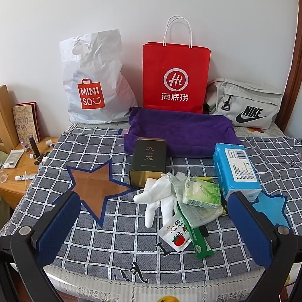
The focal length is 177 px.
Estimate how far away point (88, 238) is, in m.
0.29
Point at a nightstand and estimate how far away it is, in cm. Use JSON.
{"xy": [20, 169], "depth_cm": 62.2}
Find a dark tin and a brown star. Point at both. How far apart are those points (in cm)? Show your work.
Dark tin: pixel (148, 162), depth ~ 38.9 cm
Brown star: pixel (97, 187), depth ~ 39.6 cm
Gap across the image ~ 13.8 cm
Depth gap = 39.6 - 38.9 = 0.7 cm
Distance = sqrt(gap across the image**2 + depth gap**2) = sqrt(13.8**2 + 0.7**2) = 13.8 cm
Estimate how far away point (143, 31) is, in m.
0.58
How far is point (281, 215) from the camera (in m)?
0.33
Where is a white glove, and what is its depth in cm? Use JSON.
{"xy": [157, 196], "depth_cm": 33.1}
